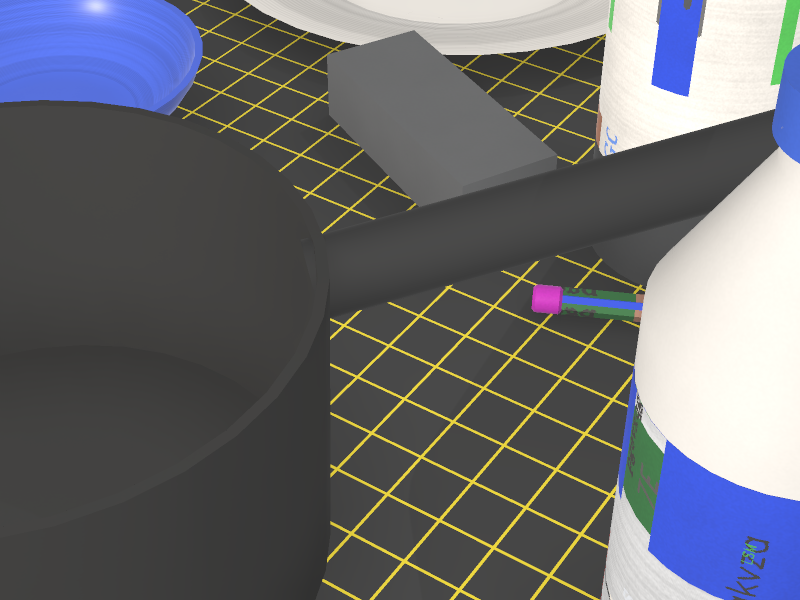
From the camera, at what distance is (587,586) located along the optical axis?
0.406m

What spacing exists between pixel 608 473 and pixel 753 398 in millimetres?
170

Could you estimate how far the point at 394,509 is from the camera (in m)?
0.428

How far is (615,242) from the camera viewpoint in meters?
0.508

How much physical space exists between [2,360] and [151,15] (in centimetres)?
19.5

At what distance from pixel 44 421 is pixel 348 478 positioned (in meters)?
0.097

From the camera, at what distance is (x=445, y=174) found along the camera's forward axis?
0.515 meters

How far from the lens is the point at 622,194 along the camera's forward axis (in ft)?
1.216

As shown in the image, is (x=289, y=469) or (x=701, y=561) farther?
(x=289, y=469)

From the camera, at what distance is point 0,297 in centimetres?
46.0

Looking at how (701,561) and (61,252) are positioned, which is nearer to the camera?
(701,561)

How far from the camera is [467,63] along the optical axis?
625mm

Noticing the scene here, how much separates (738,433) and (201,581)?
132mm

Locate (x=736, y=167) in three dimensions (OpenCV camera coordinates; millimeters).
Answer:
(86, -34, 372)

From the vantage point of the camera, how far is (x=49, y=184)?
0.438 meters

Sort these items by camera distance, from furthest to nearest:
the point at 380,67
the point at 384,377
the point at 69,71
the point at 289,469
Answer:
the point at 69,71, the point at 380,67, the point at 384,377, the point at 289,469

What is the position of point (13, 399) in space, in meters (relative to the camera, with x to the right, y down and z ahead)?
(-0.122, 0.031, 0.458)

